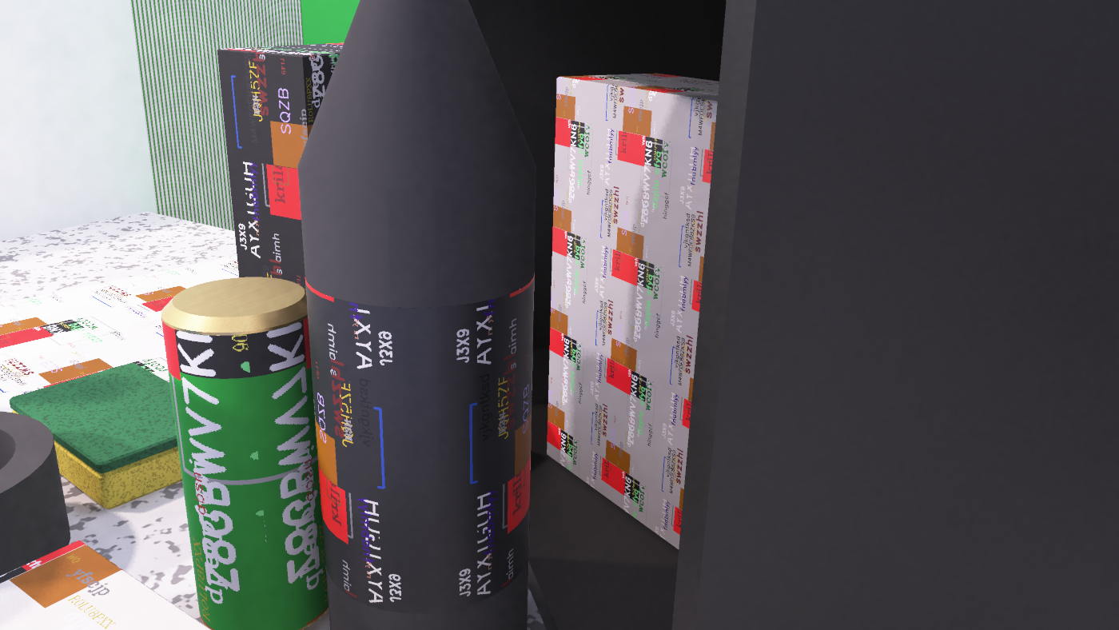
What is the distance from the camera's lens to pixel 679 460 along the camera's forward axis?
0.379 metres

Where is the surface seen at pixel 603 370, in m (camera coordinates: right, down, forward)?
(0.020, 0.026, 0.413)

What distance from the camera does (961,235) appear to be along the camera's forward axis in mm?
198

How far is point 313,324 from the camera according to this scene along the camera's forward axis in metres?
0.288

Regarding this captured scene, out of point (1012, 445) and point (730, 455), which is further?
point (1012, 445)

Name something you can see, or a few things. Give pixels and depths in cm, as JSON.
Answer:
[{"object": "sponge", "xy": [110, 432], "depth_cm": 45.0}]

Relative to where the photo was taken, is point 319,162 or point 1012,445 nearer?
point 1012,445

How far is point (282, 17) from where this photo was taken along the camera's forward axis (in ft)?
11.427

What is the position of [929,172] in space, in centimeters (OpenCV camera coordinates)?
(7.8, -3.0, 19.0)

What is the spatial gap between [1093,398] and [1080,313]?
0.026 m

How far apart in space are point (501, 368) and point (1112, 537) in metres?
0.181

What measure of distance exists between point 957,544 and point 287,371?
21.8 cm

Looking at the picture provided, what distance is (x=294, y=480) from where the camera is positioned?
0.328 m

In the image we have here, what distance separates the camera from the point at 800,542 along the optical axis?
8.44 inches

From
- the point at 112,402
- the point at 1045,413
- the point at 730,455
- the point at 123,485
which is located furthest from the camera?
the point at 112,402

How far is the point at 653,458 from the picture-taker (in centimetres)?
39.4

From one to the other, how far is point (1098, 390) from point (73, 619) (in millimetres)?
283

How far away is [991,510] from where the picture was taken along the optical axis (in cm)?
23.0
